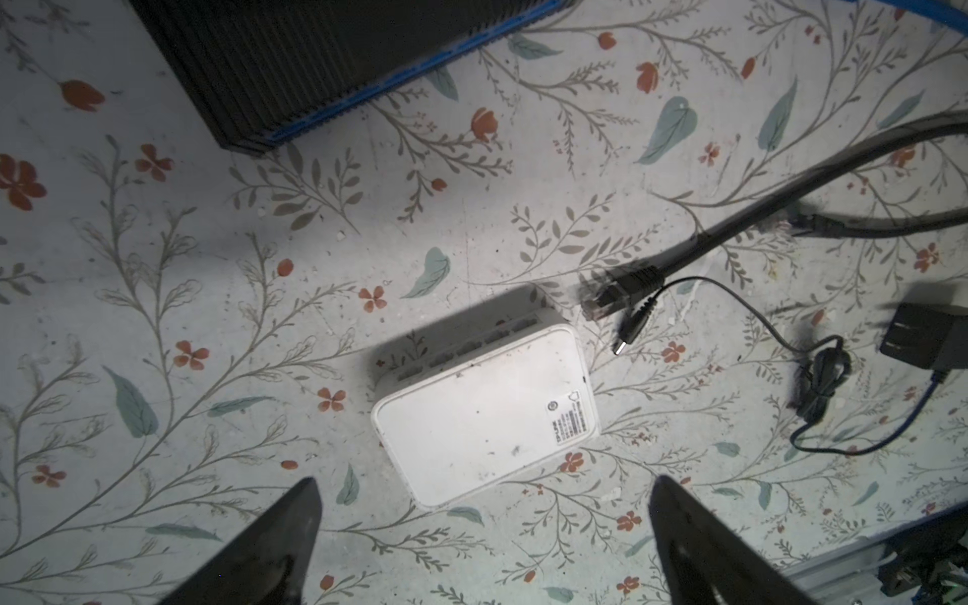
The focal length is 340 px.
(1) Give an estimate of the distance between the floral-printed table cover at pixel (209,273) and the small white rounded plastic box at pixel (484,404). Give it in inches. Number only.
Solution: 5.2
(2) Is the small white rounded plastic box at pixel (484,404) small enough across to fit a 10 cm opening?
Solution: Yes
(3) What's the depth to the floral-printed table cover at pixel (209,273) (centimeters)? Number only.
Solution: 14.4
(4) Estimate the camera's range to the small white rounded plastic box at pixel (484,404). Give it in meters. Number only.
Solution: 0.164
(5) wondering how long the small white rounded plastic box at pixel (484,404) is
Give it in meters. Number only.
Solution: 0.104
